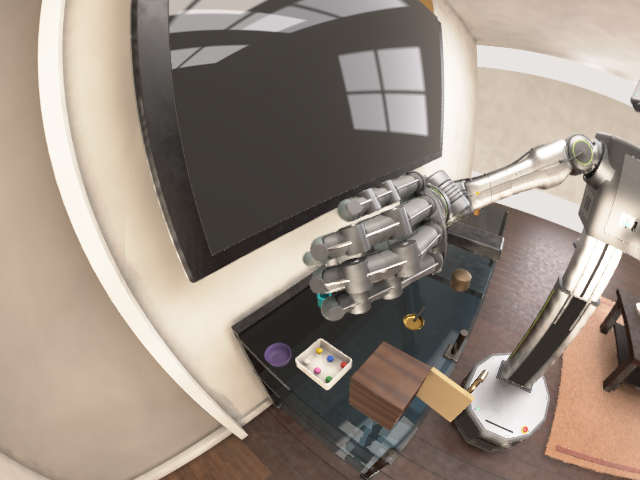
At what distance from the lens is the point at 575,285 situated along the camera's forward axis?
23.02 inches

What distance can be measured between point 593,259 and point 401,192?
99.9 cm

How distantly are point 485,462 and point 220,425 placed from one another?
1.52 m

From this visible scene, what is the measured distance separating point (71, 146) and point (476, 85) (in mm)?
4386

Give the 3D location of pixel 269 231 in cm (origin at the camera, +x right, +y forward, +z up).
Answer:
(-14.9, 72.0, 2.5)

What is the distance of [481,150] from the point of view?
4940 mm

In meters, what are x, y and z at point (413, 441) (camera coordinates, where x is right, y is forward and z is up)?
(0.516, 0.981, -1.111)

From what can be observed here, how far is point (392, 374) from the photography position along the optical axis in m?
0.51

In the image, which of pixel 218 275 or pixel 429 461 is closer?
pixel 218 275

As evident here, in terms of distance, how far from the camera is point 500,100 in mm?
4018

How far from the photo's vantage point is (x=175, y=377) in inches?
25.80

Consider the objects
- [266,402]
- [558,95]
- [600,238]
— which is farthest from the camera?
[558,95]

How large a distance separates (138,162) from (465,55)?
3.48 m

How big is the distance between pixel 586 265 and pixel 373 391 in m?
0.90

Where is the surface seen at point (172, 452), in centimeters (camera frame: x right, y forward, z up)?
(-81.1, 83.0, -116.8)

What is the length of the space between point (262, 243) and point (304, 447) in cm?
116.8

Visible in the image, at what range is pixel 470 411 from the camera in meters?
0.87

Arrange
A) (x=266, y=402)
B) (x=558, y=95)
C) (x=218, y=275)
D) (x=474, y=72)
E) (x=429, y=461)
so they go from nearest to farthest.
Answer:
(x=218, y=275), (x=429, y=461), (x=266, y=402), (x=474, y=72), (x=558, y=95)

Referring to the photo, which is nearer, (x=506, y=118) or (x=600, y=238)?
(x=600, y=238)

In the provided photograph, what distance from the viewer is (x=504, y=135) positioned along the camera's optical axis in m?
4.34

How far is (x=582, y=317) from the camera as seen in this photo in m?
0.57

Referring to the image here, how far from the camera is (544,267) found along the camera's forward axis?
2.03 meters
